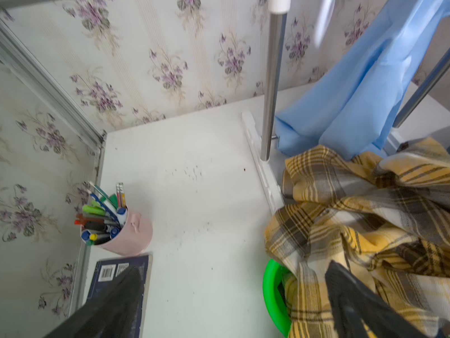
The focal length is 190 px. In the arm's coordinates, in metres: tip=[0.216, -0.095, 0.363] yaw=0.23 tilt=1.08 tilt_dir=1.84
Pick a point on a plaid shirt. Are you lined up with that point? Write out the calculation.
Plaid shirt: pixel (407, 217)
Spot straight below the gripper: (249, 299)
Error right in the picture: about 0.231 m
Error up in the picture: about 0.084 m
Picture right, in the arm's axes = (cos(yaw), sin(yaw)) = (cos(0.23), sin(0.23)) = (0.974, 0.228)
Picture up, in the arm's axes = (-sin(yaw), cos(yaw)) = (-0.228, 0.974)
Move = error right * picture right + error up * picture up = 0.231 * (0.974, 0.228) + 0.084 * (-0.228, 0.974) = (0.206, 0.134) m
Target = tip + move = (0.216, -0.095) + (0.206, 0.134) = (0.422, 0.039) m
Distance to move = sqrt(0.206^2 + 0.134^2) = 0.246 m
Lined up (within 0.02 m)? 0.246 >= 0.02, so no
